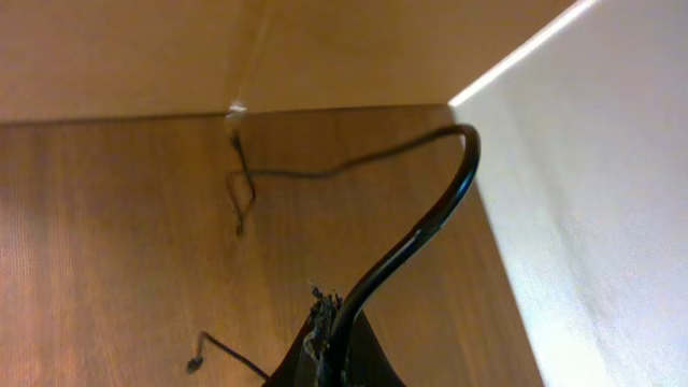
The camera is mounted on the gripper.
depth of point (292, 171)
(A) 515 mm
(B) 920 mm
(C) 289 mm
(D) 162 mm

A

depth of point (605, 180)
(A) 313 mm
(B) 468 mm
(C) 1046 mm
(D) 700 mm

B

depth of point (65, 313)
(A) 761 mm
(B) 362 mm
(C) 172 mm

B

depth of point (158, 212)
(A) 194 mm
(B) 934 mm
(C) 426 mm

C

depth of point (24, 53)
(A) 296 mm
(B) 1319 mm
(C) 625 mm

A

depth of point (227, 280)
(A) 437 mm
(B) 145 mm
(C) 251 mm

A

What's the camera's distance to point (463, 124)?
(A) 457 mm
(B) 653 mm

B

